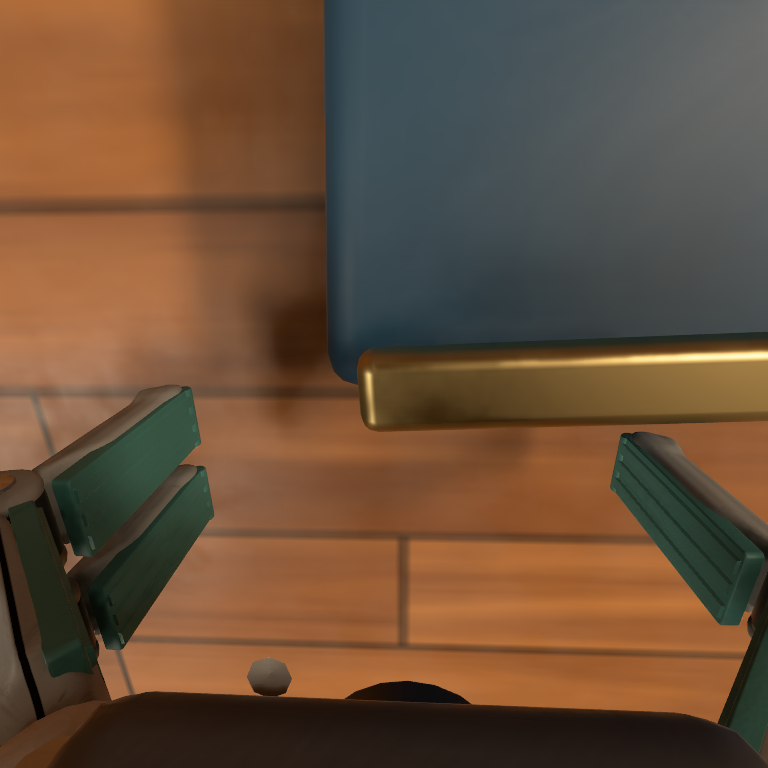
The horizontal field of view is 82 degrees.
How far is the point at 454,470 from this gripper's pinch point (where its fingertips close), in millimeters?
36

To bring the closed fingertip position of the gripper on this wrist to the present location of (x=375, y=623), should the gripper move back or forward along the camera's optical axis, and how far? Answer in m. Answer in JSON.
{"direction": "forward", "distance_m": 0.058}

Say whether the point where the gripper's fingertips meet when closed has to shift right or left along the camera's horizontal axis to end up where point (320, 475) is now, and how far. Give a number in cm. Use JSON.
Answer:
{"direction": "left", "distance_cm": 3.0}

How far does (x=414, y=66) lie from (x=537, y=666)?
223 mm

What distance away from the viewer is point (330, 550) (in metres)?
0.176

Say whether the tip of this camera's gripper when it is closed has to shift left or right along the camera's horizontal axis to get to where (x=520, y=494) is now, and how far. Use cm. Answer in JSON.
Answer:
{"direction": "right", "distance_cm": 4.4}

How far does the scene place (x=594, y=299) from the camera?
0.087 metres

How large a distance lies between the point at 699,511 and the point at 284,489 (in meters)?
0.127

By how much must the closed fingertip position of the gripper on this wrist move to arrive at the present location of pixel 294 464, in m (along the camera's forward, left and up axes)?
(0.031, 0.039, -0.008)

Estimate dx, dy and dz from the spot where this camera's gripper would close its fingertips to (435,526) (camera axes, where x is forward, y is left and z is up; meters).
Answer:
(0.038, -0.013, -0.033)

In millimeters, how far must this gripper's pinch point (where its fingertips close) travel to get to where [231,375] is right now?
65

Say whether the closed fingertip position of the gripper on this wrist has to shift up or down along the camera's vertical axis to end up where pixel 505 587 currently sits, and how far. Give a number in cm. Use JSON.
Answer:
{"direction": "down", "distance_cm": 6.1}

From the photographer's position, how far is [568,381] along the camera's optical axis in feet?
0.222

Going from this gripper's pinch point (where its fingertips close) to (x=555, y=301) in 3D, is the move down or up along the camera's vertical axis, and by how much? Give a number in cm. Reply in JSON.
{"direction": "up", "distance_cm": 3.8}

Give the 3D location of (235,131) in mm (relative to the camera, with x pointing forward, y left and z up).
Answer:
(123, 41, 70)

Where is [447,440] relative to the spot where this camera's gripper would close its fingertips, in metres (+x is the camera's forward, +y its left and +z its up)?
(0.025, -0.016, 0.002)

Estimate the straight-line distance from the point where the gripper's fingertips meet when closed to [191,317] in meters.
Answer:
0.082

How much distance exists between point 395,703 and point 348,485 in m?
0.146

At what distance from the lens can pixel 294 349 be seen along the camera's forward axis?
0.146m

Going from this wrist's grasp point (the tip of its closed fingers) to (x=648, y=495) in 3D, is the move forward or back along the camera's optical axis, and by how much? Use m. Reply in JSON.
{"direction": "back", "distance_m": 0.021}
